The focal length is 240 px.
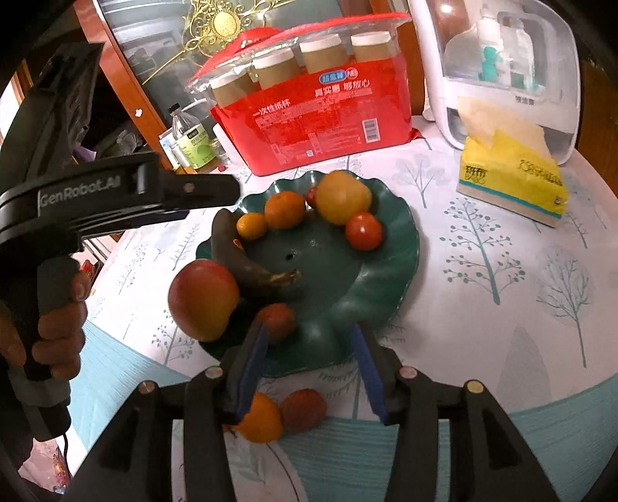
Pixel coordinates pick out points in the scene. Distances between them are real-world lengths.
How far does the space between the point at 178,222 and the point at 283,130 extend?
0.265 meters

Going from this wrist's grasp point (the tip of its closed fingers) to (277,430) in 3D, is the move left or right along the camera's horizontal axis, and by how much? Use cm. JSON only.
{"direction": "left", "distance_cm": 2.2}

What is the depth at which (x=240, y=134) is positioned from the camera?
30.4 cm

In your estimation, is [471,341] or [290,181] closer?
[471,341]

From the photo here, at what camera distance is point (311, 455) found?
12.8 centimetres

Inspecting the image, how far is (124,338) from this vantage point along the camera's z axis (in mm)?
263

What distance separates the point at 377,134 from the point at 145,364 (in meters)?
0.449

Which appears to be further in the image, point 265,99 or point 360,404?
point 265,99

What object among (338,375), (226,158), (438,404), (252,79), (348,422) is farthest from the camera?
(226,158)

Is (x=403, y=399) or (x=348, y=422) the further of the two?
(x=348, y=422)

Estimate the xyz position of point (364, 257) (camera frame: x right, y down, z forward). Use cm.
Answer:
(5.0, -0.7, 21.1)

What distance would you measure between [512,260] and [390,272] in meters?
0.126

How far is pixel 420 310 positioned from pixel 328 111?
27.4cm

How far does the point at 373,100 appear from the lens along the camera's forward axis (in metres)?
0.255

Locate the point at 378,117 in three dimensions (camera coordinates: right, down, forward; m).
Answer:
(0.098, -0.211, 0.278)

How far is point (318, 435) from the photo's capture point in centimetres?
13.7

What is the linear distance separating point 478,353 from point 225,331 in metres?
0.209

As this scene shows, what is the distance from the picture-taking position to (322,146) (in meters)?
0.325

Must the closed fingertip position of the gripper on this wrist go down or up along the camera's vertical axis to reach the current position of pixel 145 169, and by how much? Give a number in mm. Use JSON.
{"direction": "up", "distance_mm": 71}

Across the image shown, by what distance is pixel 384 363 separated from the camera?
0.083 m

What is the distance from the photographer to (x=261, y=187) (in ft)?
1.192

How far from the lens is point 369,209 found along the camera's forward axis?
23.4 centimetres

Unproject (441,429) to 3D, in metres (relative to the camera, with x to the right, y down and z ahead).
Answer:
(0.089, 0.110, 0.112)

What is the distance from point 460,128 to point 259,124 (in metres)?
0.288

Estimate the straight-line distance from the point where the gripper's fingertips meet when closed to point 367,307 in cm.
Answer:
6.0

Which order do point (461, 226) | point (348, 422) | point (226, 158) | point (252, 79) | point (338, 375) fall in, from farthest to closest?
point (226, 158) > point (252, 79) > point (461, 226) > point (338, 375) > point (348, 422)

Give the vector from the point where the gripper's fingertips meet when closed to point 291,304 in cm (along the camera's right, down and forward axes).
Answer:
(-1.7, -0.2, 7.7)
